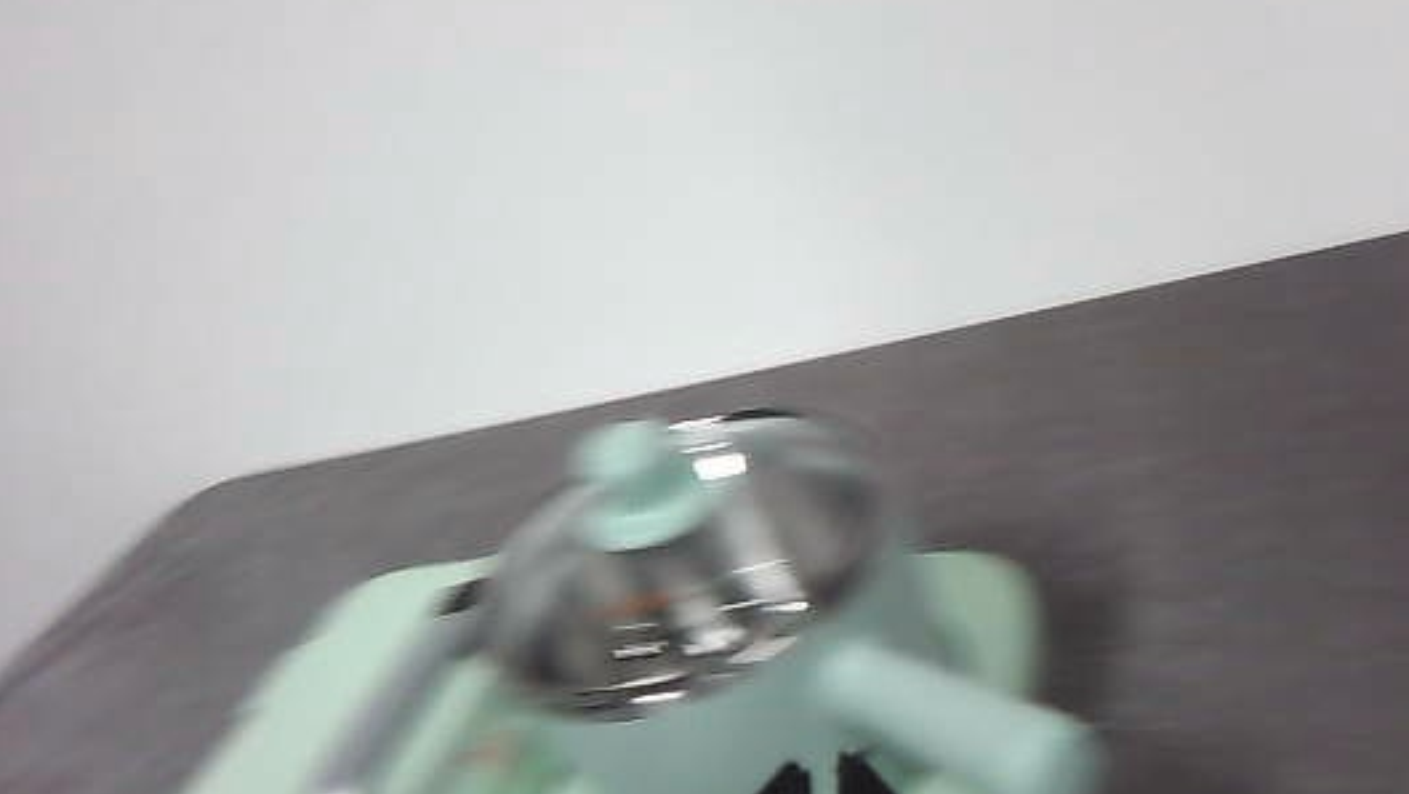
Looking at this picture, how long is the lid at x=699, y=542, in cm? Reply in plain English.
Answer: 14.5 cm or so.
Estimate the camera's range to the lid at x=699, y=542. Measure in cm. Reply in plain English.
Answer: Close to 40.9 cm.
